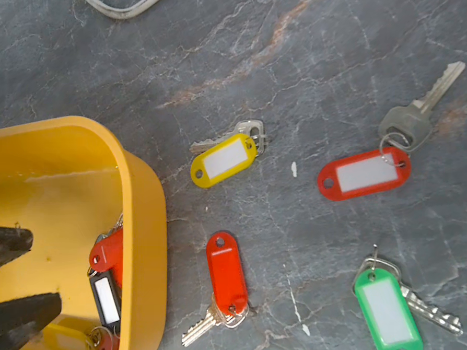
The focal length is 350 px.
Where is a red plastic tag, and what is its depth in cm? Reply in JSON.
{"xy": [223, 246], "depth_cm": 23.0}
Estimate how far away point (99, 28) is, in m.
0.297
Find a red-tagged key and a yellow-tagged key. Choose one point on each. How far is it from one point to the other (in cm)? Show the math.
Red-tagged key: pixel (373, 172), depth ≈ 19.9 cm
Yellow-tagged key: pixel (230, 157), depth ≈ 23.3 cm
Difference across the image ≈ 7.9 cm
Depth difference = 23.3 − 19.9 = 3.4 cm
Straight-line distance = √(difference across the image² + depth difference²) = √(7.9² + 3.4²) = 8.6 cm
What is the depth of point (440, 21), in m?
0.196
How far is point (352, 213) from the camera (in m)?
0.203
